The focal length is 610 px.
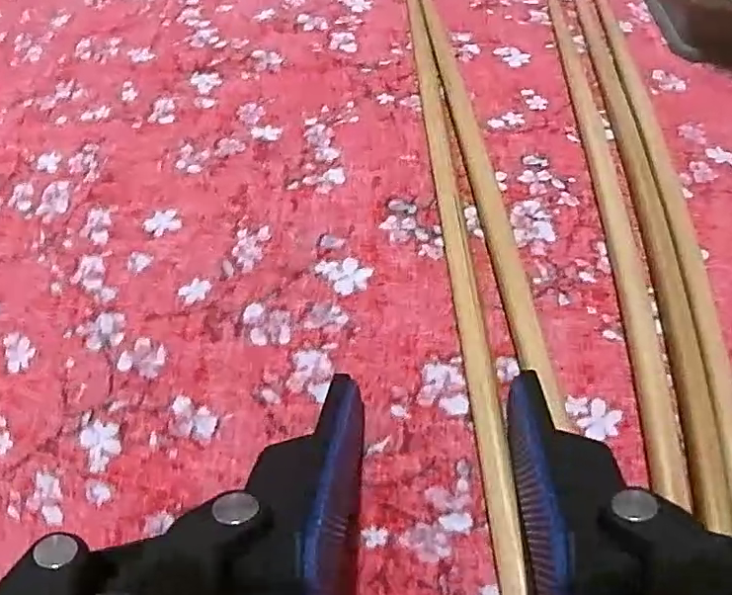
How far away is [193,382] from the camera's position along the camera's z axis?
13.9 cm

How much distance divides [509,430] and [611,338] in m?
0.04

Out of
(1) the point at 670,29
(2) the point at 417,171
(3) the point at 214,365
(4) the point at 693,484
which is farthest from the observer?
(1) the point at 670,29

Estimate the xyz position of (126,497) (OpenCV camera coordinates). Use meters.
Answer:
(-0.054, 0.045, 0.123)

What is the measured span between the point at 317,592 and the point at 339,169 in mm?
124

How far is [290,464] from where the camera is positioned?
0.09m

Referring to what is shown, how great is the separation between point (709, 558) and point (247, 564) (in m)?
0.06

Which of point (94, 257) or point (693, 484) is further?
point (94, 257)

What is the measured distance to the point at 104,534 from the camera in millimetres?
119

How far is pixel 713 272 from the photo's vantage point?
14.3cm

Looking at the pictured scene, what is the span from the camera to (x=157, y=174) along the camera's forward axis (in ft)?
0.58

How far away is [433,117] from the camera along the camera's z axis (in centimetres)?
18.0

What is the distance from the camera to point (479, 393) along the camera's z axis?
13.1 centimetres

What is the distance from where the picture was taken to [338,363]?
0.454 ft

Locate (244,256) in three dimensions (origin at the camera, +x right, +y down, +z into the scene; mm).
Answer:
(-32, -10, 157)

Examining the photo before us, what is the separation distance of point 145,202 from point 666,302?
0.15m

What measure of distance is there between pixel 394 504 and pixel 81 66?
204mm

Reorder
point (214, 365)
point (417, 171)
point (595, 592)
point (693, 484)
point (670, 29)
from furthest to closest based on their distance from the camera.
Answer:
point (670, 29) → point (417, 171) → point (214, 365) → point (693, 484) → point (595, 592)

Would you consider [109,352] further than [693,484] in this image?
Yes

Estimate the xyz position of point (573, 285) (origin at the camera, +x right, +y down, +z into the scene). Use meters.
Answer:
(0.051, -0.003, 0.145)

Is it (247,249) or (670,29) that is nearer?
(247,249)

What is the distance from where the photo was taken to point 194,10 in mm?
231

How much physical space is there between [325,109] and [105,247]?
0.266 feet
